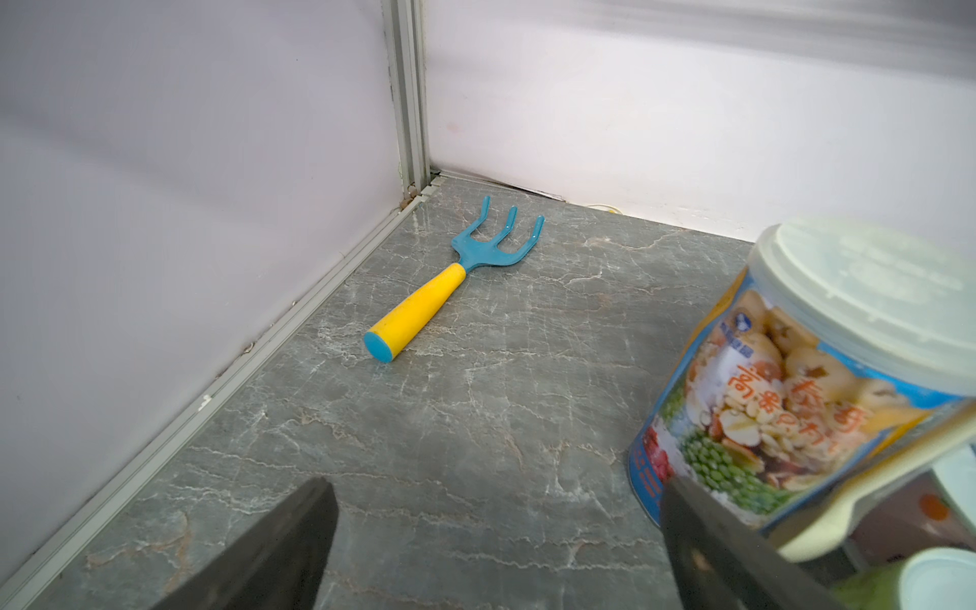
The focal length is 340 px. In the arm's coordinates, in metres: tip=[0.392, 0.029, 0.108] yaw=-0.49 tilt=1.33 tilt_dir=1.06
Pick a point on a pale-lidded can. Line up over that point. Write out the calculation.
Pale-lidded can: pixel (792, 401)
Where the gripper would land: (479, 588)
Error right in the picture: about 0.095 m
Error up in the picture: about 0.024 m
Picture right, in the arm's axes = (cos(yaw), sin(yaw)) = (cos(-0.49), sin(-0.49)) = (0.882, -0.471)
Picture up, in the arm's axes = (-sin(yaw), cos(yaw)) = (0.471, 0.882)
Move = error right * picture right + error up * picture up = 0.095 * (0.882, -0.471) + 0.024 * (0.471, 0.882) = (0.095, -0.024) m
Goal = tip + move = (0.392, 0.029) + (0.095, -0.024) = (0.487, 0.005) m
Length of the move = sqrt(0.095^2 + (-0.024)^2) = 0.098 m
Already lined up (within 0.02 m)? 0.098 >= 0.02, so no
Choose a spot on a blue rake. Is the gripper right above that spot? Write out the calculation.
Blue rake: pixel (449, 279)
Where the gripper would land: (479, 588)
Error right in the picture: about -0.031 m
Error up in the picture: about 0.190 m
Picture right, in the arm's axes = (cos(yaw), sin(yaw)) = (cos(-0.49), sin(-0.49)) = (0.882, -0.471)
Picture up, in the arm's axes = (-sin(yaw), cos(yaw)) = (0.471, 0.882)
Move = error right * picture right + error up * picture up = -0.031 * (0.882, -0.471) + 0.190 * (0.471, 0.882) = (0.062, 0.182) m
Goal = tip + move = (0.392, 0.029) + (0.062, 0.182) = (0.454, 0.211) m
Length of the move = sqrt(0.062^2 + 0.182^2) = 0.192 m
Lined up (within 0.02 m)? 0.192 >= 0.02, so no
